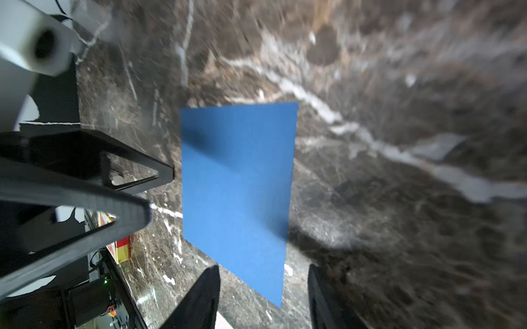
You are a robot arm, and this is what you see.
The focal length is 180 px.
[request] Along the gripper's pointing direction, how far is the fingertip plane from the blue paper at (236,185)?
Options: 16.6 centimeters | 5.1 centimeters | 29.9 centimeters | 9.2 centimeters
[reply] 5.1 centimeters
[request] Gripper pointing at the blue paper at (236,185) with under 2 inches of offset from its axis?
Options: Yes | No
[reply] Yes
